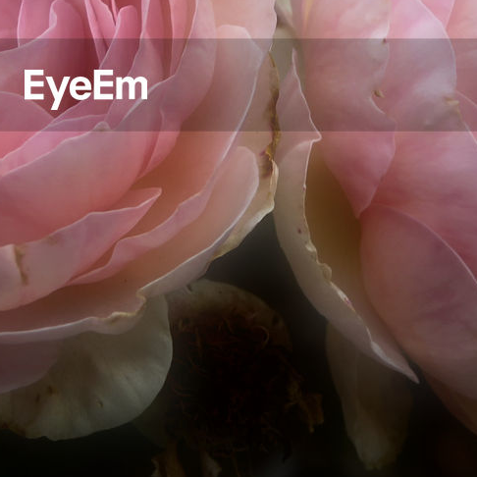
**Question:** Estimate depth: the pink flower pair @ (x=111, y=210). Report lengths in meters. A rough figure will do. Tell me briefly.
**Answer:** From the lens, the pink flower pair @ (x=111, y=210) is about 0.16 m away.

